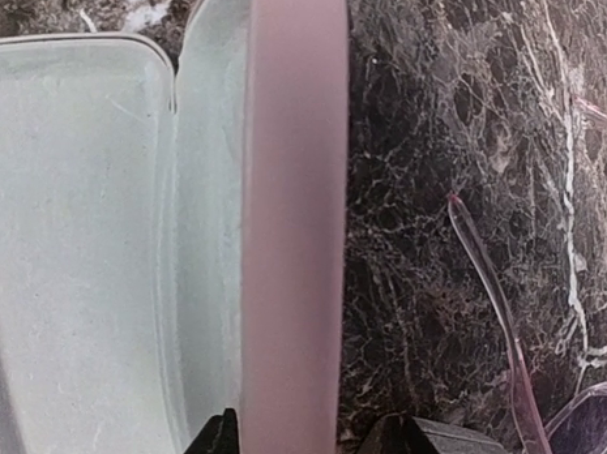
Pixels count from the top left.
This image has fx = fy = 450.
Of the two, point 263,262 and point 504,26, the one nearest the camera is point 263,262.
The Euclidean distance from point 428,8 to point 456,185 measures 2.7 inches.
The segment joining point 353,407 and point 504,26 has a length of 6.5 inches.
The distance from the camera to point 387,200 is 6.0 inches.
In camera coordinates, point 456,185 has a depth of 6.3 inches.
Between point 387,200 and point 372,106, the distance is 1.3 inches.
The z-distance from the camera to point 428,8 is 5.9 inches.
